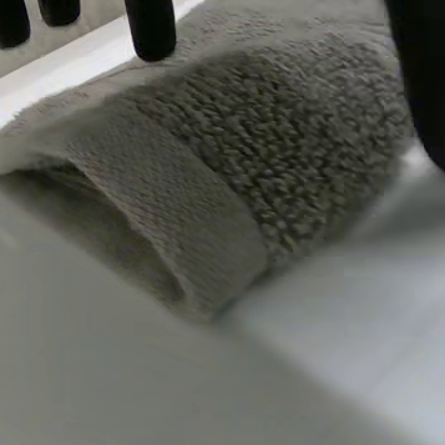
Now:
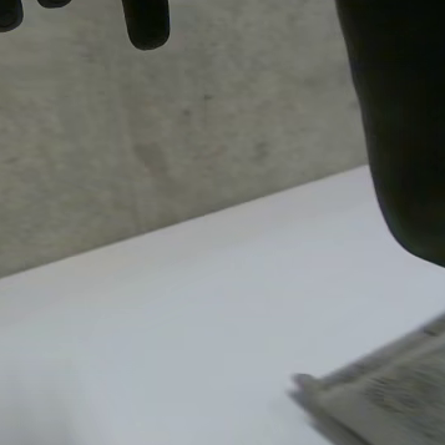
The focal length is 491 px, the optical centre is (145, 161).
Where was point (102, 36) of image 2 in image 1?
out of view
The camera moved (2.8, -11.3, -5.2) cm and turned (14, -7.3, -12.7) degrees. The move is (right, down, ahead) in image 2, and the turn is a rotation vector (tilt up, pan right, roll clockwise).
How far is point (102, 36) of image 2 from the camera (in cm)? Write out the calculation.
In image 1: out of view, so can't triangulate
Depth ≈ 65.9 cm
